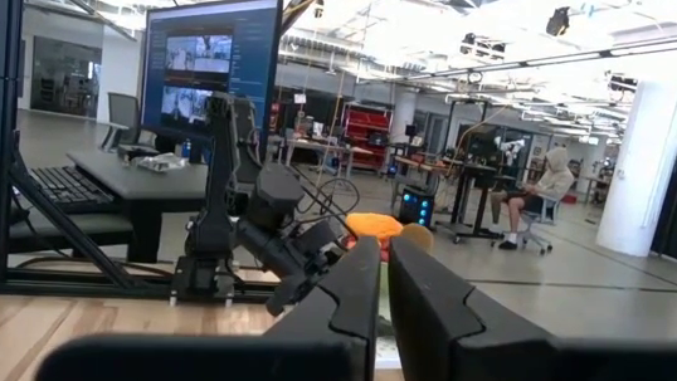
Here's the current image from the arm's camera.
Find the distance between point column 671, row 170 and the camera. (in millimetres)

5031 millimetres

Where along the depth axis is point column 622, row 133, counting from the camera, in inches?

218.6 inches

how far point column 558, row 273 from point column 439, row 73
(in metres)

2.850 metres

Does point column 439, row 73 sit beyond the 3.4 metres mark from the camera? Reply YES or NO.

YES

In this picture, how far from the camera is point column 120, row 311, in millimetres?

752 millimetres

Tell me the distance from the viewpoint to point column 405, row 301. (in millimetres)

85 millimetres

